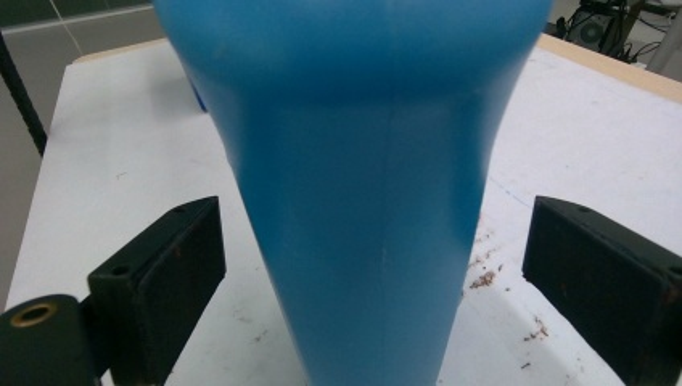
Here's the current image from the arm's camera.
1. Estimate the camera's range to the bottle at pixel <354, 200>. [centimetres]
I'd estimate 4.4 cm.
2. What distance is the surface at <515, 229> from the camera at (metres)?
The camera is 0.209 m from the surface at <515, 229>.
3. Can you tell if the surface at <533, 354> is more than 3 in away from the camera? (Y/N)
Y
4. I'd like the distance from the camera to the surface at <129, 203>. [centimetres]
That's 24.4 cm.
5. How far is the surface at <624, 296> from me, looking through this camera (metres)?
The surface at <624, 296> sits about 0.069 m away.
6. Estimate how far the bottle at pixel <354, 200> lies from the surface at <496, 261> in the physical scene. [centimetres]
roughly 17.6 cm
